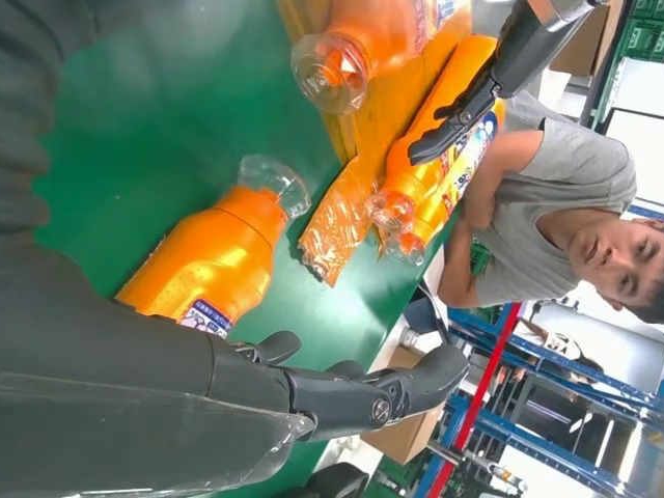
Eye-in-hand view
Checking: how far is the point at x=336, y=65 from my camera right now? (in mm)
Roughly 348 mm.
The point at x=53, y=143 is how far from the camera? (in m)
Roughly 0.246 m.
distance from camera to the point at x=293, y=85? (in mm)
Roughly 380 mm.
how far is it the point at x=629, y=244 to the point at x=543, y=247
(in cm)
Roughly 21.3 cm.
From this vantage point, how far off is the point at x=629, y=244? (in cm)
Roughly 66.6 cm.
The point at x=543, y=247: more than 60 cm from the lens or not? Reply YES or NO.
YES.
